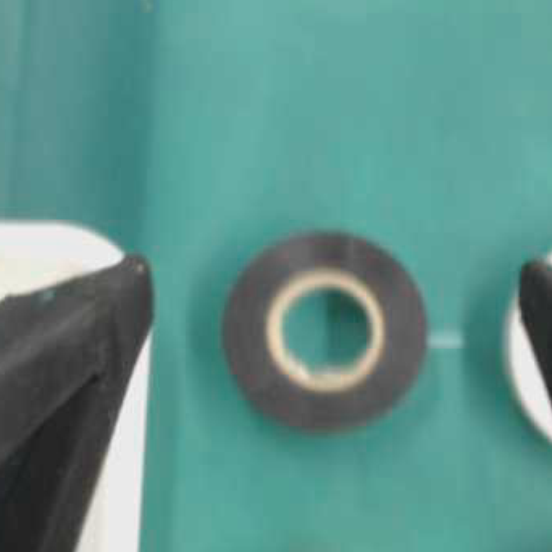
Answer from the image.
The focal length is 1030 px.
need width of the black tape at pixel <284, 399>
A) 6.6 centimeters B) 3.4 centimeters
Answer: A
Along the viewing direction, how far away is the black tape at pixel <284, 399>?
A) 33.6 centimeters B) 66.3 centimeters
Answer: A
